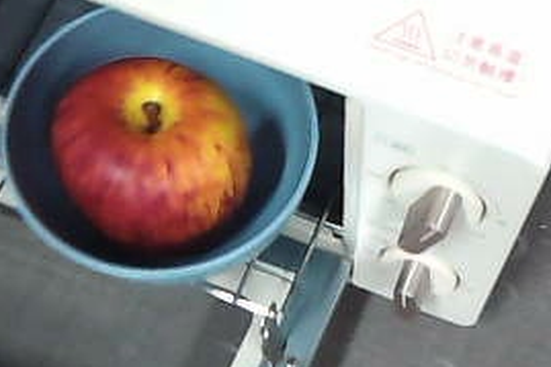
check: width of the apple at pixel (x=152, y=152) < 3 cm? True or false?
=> False
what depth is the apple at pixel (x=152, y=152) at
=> 33.2 cm
